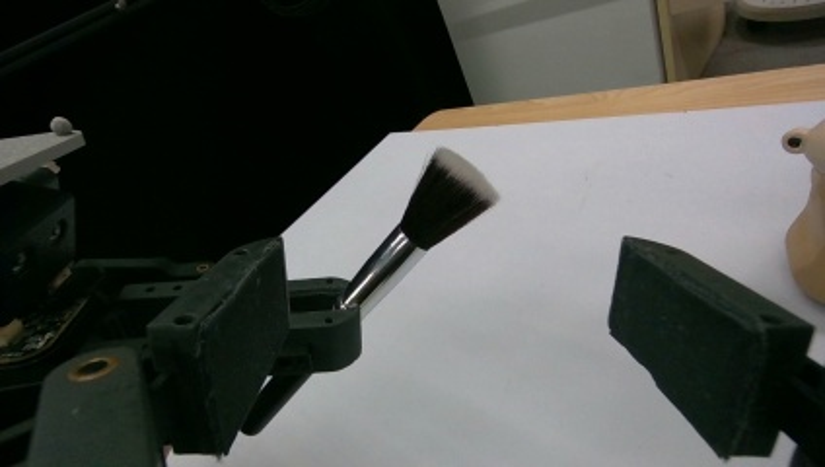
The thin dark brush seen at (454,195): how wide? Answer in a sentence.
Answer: The thin dark brush seen at (454,195) is approximately 20 millimeters in width.
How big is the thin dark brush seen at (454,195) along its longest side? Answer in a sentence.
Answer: Based on the photo, the length of the thin dark brush seen at (454,195) is estimated at 31 millimeters.
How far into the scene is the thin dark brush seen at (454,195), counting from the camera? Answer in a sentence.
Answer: The range from the camera to the thin dark brush seen at (454,195) is 130 millimeters.
